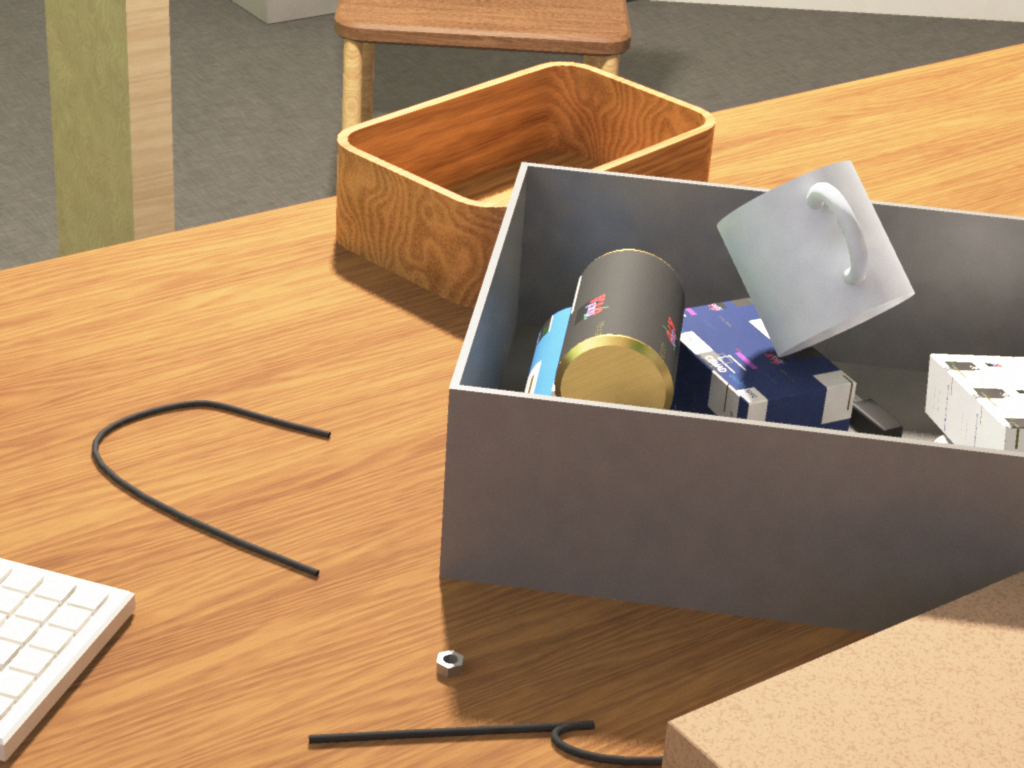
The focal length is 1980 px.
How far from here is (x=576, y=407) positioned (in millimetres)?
1019

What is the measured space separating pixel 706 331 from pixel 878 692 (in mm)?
332

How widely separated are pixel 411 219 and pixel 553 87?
0.26 metres

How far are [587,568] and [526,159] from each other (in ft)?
1.92

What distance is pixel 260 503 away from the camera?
1.14m

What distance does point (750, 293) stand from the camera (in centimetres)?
115.5

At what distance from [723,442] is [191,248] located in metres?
0.54

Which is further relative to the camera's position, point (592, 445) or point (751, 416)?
point (751, 416)

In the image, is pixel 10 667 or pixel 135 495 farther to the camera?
pixel 135 495

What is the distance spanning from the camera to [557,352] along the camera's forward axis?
1.19m

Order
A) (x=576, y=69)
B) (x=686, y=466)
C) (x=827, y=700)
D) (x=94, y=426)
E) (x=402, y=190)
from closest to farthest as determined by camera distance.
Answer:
(x=827, y=700)
(x=686, y=466)
(x=94, y=426)
(x=402, y=190)
(x=576, y=69)

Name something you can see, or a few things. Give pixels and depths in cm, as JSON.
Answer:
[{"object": "nut", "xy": [450, 664], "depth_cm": 100.6}, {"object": "mug", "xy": [814, 257], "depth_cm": 111.6}]

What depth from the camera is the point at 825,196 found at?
1089mm

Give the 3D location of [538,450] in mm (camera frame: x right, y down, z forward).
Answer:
(14, 35, 1035)

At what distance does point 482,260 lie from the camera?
1.34m

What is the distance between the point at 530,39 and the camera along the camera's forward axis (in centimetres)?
288.9

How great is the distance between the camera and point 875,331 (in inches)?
51.32

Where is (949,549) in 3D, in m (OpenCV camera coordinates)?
(0.228, 0.086, 1.031)
